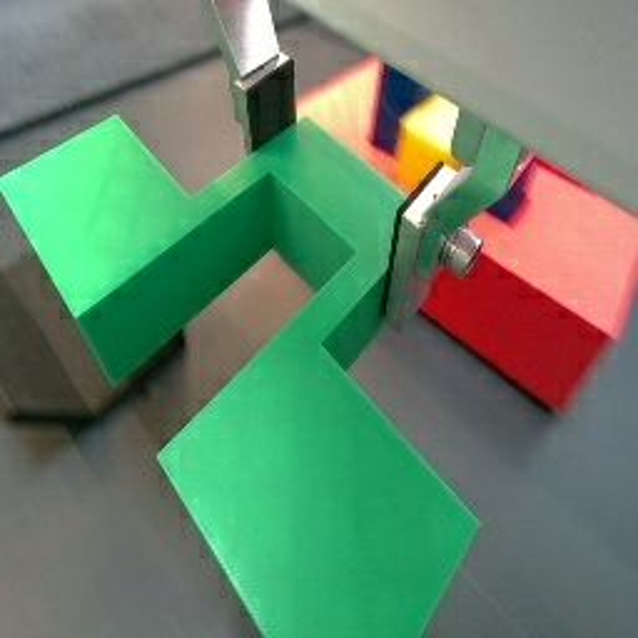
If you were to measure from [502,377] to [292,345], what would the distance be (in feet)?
0.567

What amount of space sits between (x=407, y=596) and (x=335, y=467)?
0.027 meters

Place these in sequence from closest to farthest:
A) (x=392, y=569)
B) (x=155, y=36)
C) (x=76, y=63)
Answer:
(x=392, y=569) → (x=76, y=63) → (x=155, y=36)

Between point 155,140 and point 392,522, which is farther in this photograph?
point 155,140

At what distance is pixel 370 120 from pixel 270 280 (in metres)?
0.116

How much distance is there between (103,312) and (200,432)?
50 mm

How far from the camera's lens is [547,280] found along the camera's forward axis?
0.201m

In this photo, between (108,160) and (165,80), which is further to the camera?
(165,80)

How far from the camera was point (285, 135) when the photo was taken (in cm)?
15.9

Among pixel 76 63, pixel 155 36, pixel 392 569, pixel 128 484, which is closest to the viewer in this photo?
pixel 392 569

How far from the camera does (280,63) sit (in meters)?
0.145

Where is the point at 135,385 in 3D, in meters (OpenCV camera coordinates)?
(-0.098, 0.028, 0.216)

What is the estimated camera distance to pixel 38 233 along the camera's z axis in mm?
132

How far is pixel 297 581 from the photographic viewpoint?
8.6cm

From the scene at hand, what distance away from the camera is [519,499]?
19.5 centimetres

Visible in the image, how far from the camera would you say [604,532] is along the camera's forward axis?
18.8 cm

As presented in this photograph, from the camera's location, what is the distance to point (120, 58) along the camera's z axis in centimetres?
40.2

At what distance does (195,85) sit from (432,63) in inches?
16.29

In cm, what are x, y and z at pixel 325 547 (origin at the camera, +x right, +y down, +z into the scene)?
(0.3, 3.9, 8.9)

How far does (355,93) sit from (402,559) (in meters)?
0.283

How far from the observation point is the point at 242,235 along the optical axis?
15.3cm

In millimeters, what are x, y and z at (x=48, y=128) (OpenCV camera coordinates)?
(-246, -133, 359)

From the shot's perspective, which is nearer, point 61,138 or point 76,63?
point 61,138
